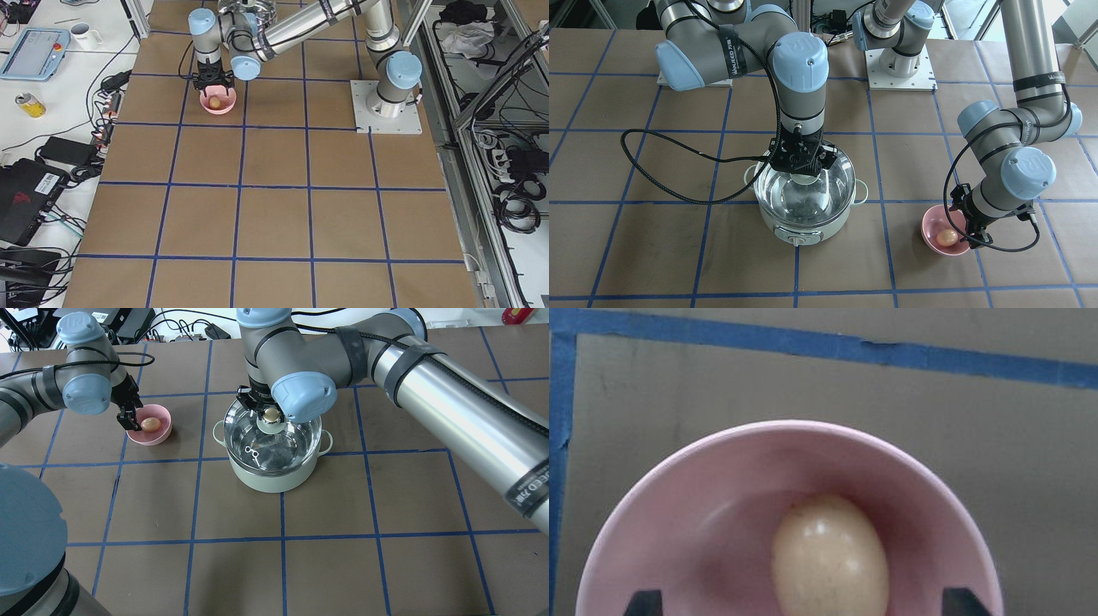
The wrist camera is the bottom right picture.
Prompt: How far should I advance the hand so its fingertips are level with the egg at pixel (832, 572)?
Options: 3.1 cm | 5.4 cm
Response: 3.1 cm

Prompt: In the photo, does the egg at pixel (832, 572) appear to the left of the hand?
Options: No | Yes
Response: No

